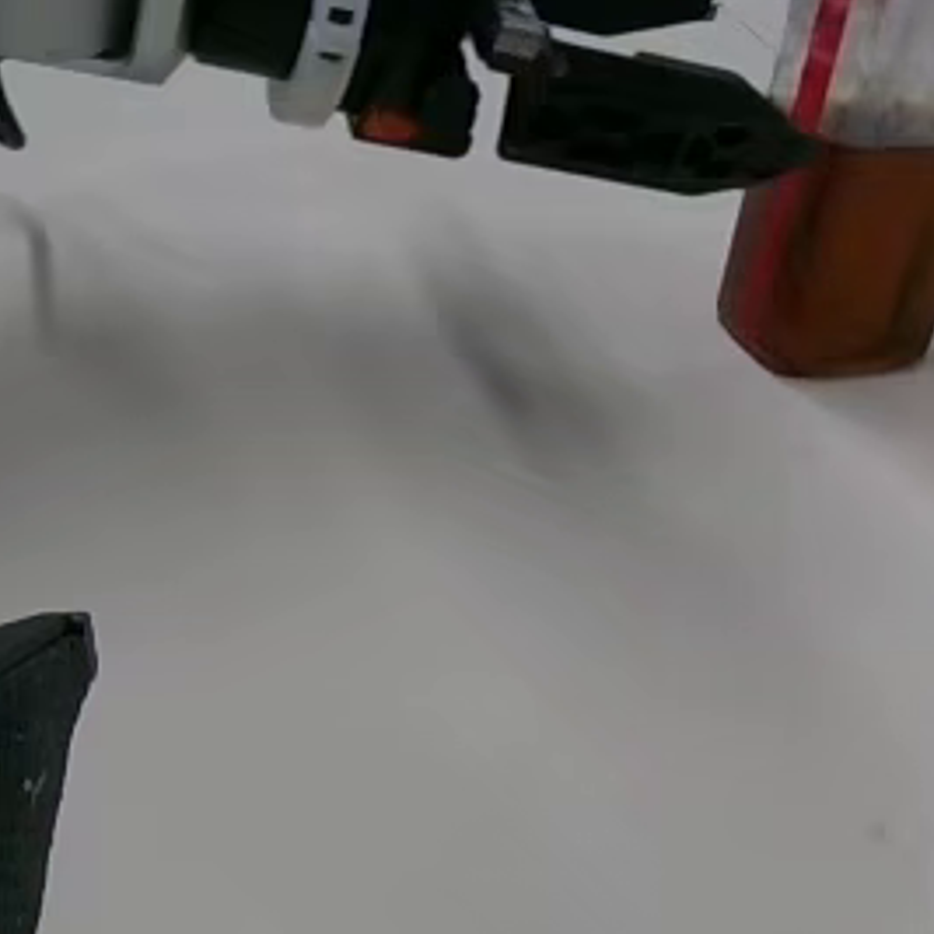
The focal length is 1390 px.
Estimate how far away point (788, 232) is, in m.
0.367
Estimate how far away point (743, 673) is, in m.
0.283
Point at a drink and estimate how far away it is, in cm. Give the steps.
Pixel: (844, 246)
Endpoints: (798, 376), (884, 147)
Apparent size = sqrt((884 - 798)^2 + (376 - 147)^2) = 245 px
True size ≈ 6.5 cm
Depth = focal length * true size / apparent size = 1390 * 6.5 / 245 = 36.9 cm
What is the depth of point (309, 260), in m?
0.407
